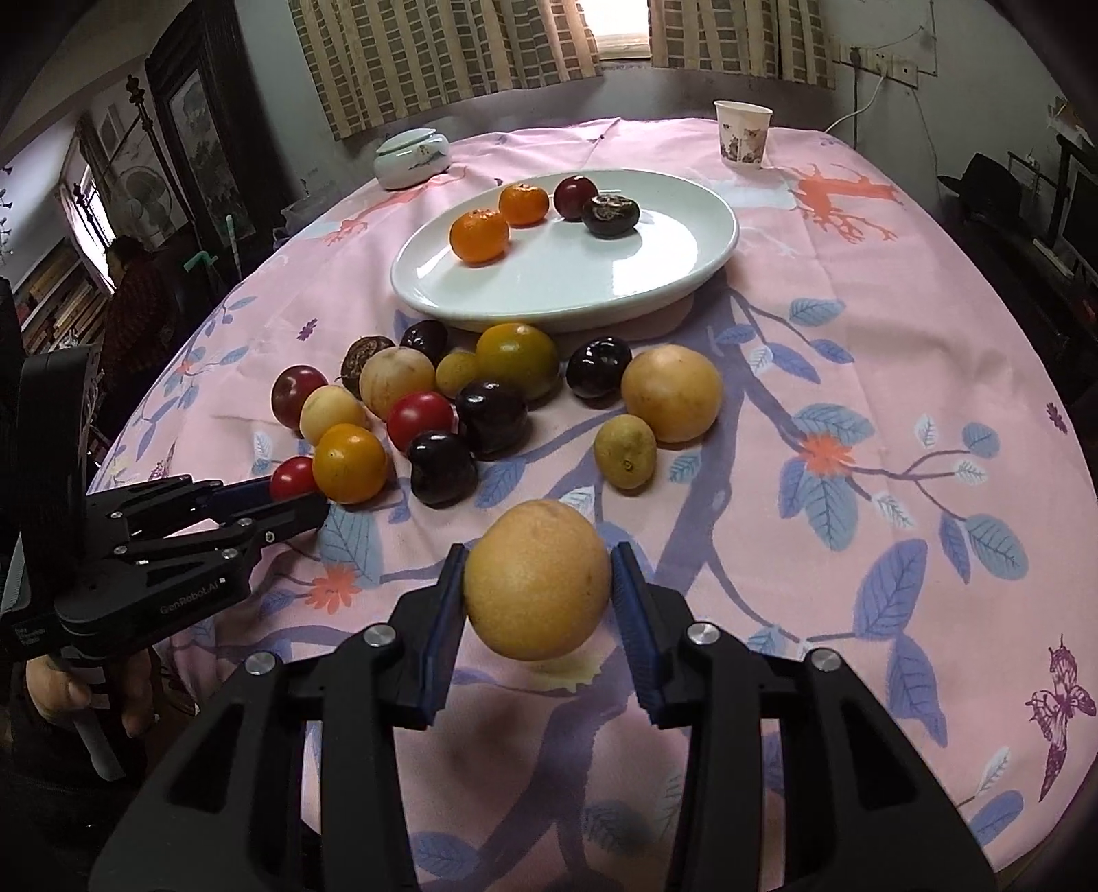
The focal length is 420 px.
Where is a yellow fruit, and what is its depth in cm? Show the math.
Position in the image: (539, 568)
Edges: (463, 580), (609, 580)
Apparent size = 609 - 463 = 146 px
True size ≈ 3.8 cm
Depth = focal length · true size / apparent size = 420 · 3.8 / 146 = 10.9 cm
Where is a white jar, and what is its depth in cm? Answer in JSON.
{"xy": [410, 156], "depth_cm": 53.3}
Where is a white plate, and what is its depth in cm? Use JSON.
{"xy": [558, 276], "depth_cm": 27.4}
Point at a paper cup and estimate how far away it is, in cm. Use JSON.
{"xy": [741, 122], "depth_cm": 33.4}
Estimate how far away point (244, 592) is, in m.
0.12
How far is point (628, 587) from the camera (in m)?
0.10
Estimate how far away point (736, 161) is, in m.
0.38
